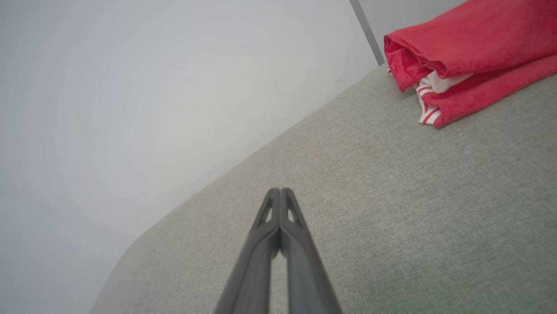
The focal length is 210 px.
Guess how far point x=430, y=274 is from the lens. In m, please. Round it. Approximately 0.14 m
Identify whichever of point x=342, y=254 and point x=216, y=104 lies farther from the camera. Point x=216, y=104
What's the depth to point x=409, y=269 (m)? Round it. Approximately 0.15 m
